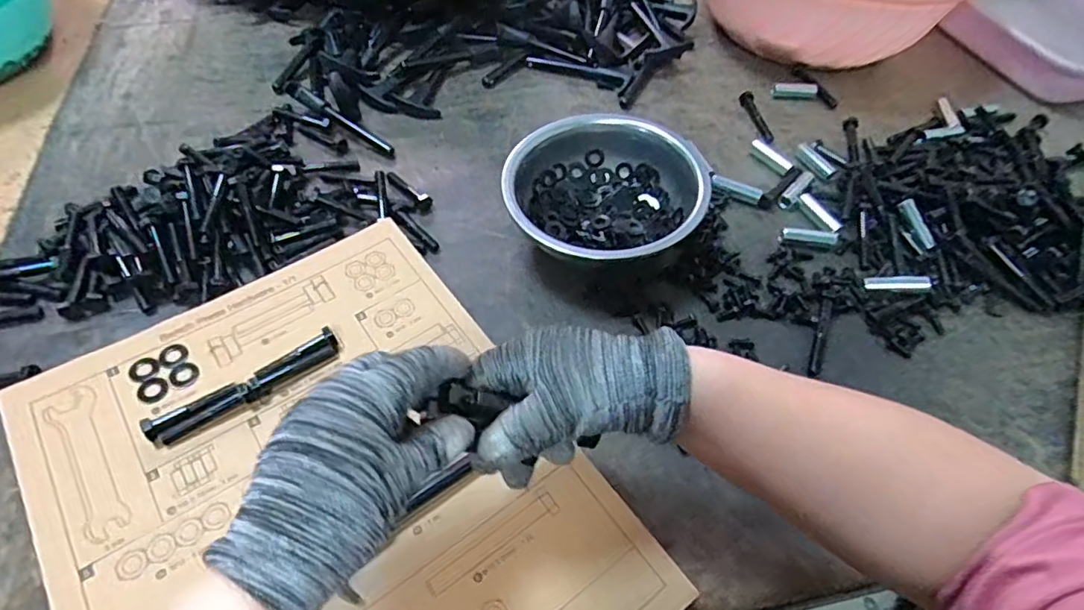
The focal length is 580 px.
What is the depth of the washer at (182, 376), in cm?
41.4
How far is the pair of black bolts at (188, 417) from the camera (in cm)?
39.0
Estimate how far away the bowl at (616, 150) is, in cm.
51.6
